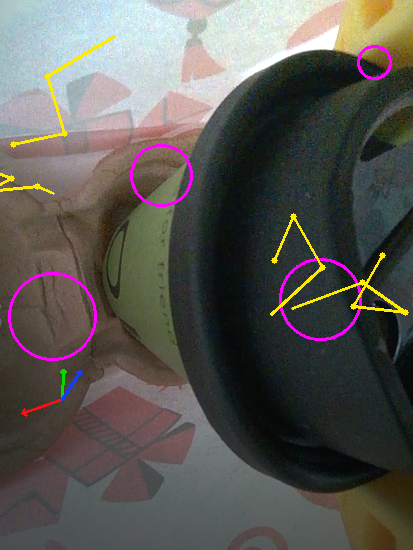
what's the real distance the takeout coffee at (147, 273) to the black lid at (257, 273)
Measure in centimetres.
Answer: 3.5 cm
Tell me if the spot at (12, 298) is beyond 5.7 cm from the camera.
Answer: Yes
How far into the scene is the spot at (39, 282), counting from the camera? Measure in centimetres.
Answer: 14.1 cm
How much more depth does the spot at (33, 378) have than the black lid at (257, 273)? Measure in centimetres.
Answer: 8.6 cm
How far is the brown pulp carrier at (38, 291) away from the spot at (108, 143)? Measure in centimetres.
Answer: 7.8 cm
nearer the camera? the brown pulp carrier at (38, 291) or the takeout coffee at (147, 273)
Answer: The takeout coffee
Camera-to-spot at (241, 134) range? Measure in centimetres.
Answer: 6.3 cm
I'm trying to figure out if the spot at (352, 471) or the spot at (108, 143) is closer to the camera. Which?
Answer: The spot at (352, 471)
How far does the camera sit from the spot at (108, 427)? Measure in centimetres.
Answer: 17.2 cm
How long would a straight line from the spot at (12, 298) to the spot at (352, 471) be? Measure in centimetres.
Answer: 12.9 cm
